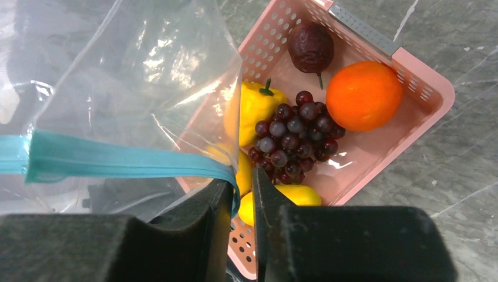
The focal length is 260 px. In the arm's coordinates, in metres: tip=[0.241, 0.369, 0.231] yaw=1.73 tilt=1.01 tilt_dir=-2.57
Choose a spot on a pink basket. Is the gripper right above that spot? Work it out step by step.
Pink basket: at (369, 150)
Where the gripper would land: (340, 156)
Offset right in the image: about 0.035 m
Offset up in the image: about 0.008 m
Image right, in the arm's axes = (cos(yaw), sin(yaw)) = (cos(1.73), sin(1.73)) = (-0.159, 0.987)
Image up, in the arm's axes = (-sin(yaw), cos(yaw)) = (-0.987, -0.159)
Move = offset right * image right + offset up * image up = 0.035 * (-0.159, 0.987) + 0.008 * (-0.987, -0.159) = (-0.013, 0.033) m
New position = tip + move = (0.241, 0.369) + (-0.013, 0.033) = (0.228, 0.402) m
Distance to move = sqrt((-0.013)^2 + 0.033^2) = 0.035 m
Lined up (within 0.02 m)? 0.035 >= 0.02, so no
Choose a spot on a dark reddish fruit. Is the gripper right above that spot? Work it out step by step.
Dark reddish fruit: at (310, 42)
Where the gripper would land: (340, 156)
Offset right in the image: about -0.018 m
Offset up in the image: about 0.133 m
Image right, in the arm's axes = (cos(yaw), sin(yaw)) = (cos(1.73), sin(1.73)) = (-0.159, 0.987)
Image up, in the arm's axes = (-sin(yaw), cos(yaw)) = (-0.987, -0.159)
Move = offset right * image right + offset up * image up = -0.018 * (-0.159, 0.987) + 0.133 * (-0.987, -0.159) = (-0.128, -0.039) m
New position = tip + move = (0.241, 0.369) + (-0.128, -0.039) = (0.113, 0.330) m
Distance to move = sqrt((-0.128)^2 + (-0.039)^2) = 0.134 m
Lined up (within 0.02 m)? 0.134 >= 0.02, so no
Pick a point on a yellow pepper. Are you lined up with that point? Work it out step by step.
Yellow pepper: at (262, 98)
Where the gripper would land: (340, 156)
Offset right in the image: about -0.077 m
Offset up in the image: about 0.072 m
Image right, in the arm's axes = (cos(yaw), sin(yaw)) = (cos(1.73), sin(1.73)) = (-0.159, 0.987)
Image up, in the arm's axes = (-sin(yaw), cos(yaw)) = (-0.987, -0.159)
Move = offset right * image right + offset up * image up = -0.077 * (-0.159, 0.987) + 0.072 * (-0.987, -0.159) = (-0.059, -0.087) m
New position = tip + move = (0.241, 0.369) + (-0.059, -0.087) = (0.182, 0.282) m
Distance to move = sqrt((-0.059)^2 + (-0.087)^2) = 0.105 m
Lined up (within 0.02 m)? 0.105 >= 0.02, so no
